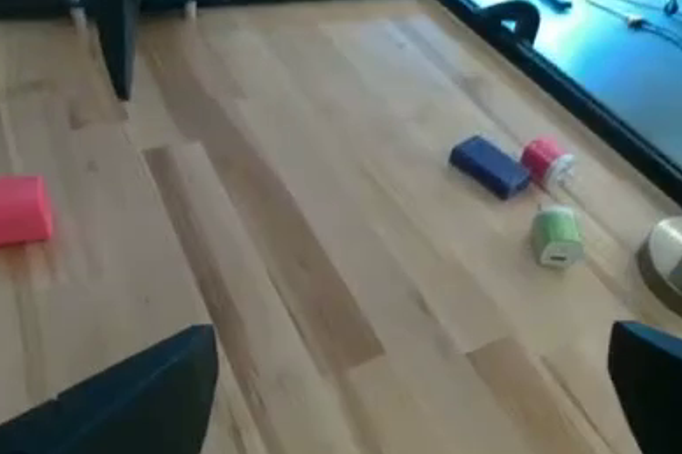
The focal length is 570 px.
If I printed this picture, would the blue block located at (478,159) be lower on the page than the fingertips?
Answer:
no
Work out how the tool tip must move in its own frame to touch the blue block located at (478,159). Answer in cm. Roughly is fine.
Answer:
right by 8 centimetres; down by 4 centimetres; forward by 37 centimetres
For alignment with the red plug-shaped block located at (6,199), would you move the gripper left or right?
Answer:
left
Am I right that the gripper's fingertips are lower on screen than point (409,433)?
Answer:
no
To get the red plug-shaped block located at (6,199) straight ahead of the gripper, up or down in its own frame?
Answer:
down
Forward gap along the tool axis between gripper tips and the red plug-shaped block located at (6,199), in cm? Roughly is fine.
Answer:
22 centimetres
